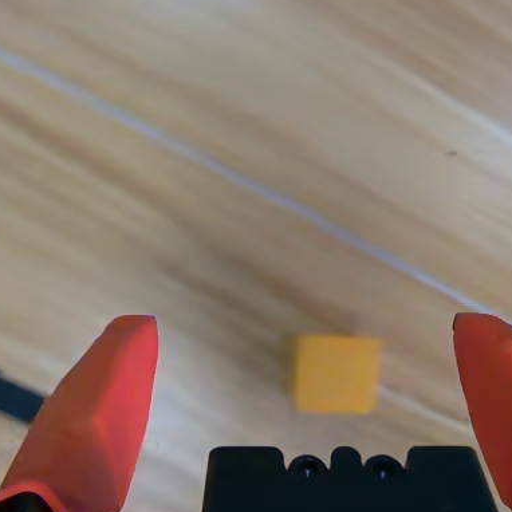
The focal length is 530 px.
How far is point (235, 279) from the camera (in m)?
0.293
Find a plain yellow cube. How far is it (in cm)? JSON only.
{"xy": [337, 369], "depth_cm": 25.9}
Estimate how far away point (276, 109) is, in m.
0.293
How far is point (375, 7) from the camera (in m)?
0.298
